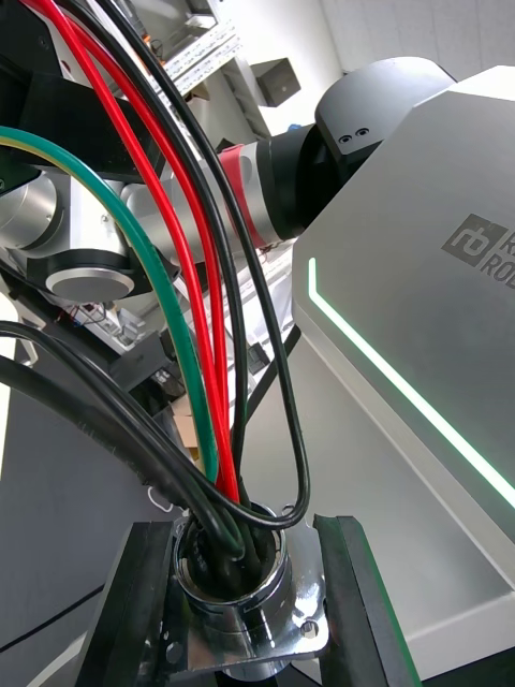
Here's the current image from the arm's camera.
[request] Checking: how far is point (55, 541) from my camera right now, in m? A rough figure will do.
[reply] 1.62 m.
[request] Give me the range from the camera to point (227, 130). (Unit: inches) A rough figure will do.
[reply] 110 in.
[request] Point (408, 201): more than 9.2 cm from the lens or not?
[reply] Yes.
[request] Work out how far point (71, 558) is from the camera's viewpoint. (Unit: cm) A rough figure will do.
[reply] 164 cm.
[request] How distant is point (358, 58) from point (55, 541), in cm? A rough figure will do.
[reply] 334 cm.
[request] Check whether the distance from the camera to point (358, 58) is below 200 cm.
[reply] No.
